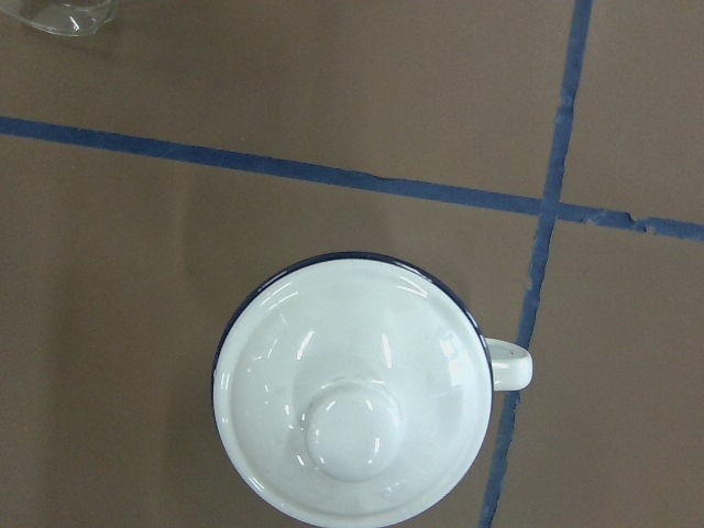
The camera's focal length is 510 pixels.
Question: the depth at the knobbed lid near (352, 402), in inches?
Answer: 7.1

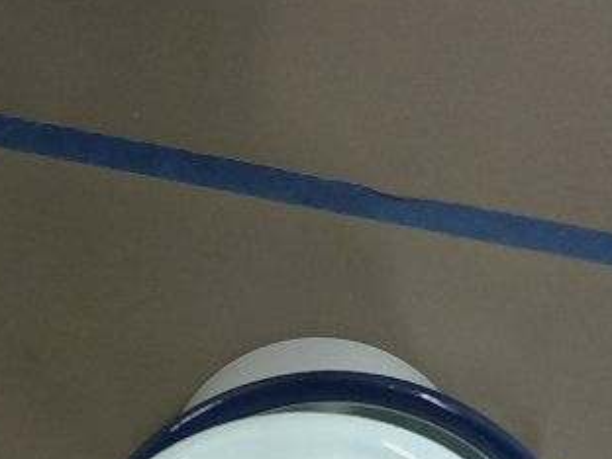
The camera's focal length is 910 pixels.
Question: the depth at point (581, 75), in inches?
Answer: 11.0

